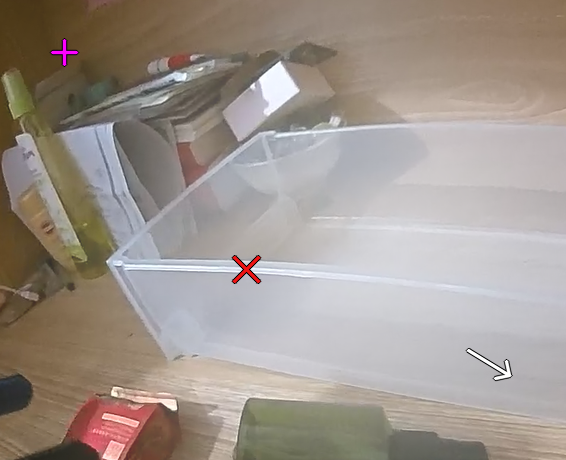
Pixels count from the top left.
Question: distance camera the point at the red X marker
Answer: 0.197m

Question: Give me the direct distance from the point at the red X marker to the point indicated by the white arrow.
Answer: 0.114m

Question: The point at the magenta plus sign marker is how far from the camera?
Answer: 0.545m

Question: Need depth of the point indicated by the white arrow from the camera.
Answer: 0.158m

